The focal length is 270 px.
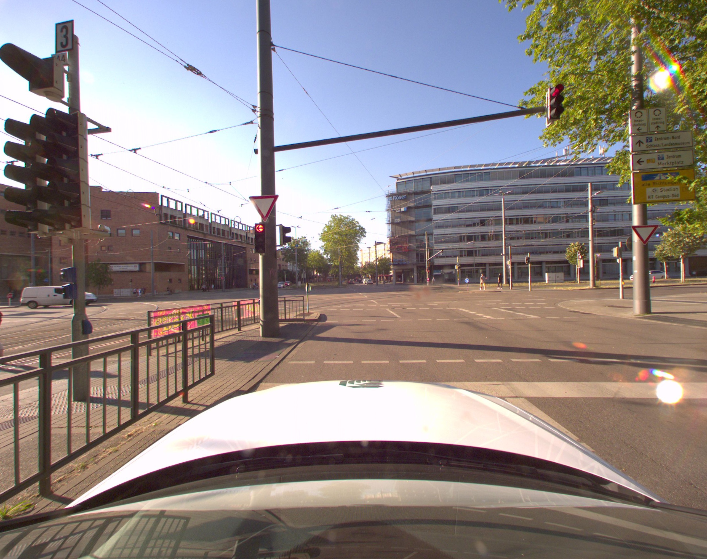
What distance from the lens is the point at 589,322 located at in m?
8.73

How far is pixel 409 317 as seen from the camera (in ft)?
35.1

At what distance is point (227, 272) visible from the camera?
71.0 meters

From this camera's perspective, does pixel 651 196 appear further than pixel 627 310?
No

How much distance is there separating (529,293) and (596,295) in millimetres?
4006

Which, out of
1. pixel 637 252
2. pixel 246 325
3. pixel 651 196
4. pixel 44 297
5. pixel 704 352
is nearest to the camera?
pixel 704 352

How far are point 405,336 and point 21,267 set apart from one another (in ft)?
224

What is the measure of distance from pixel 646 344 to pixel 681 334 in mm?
2041

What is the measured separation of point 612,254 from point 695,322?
10578 millimetres

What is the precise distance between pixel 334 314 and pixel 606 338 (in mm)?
9072

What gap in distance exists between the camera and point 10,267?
52.6m

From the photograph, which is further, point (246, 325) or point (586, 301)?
point (586, 301)

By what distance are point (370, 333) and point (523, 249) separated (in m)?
61.5

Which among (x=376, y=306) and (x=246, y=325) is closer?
(x=246, y=325)

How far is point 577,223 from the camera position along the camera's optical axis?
56344 mm

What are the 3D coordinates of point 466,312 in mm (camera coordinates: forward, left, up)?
(11907, -5057, -1470)

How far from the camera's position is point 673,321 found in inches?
336

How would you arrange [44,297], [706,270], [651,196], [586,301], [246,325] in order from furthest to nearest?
[706,270] > [44,297] > [586,301] > [651,196] > [246,325]

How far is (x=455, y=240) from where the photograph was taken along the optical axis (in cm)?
5870

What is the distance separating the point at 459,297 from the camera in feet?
66.2

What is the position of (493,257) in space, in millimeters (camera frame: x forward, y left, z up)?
(57563, -30438, 4713)

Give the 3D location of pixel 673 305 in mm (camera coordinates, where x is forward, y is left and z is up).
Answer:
(11735, -14326, -1143)

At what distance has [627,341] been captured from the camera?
6217 mm
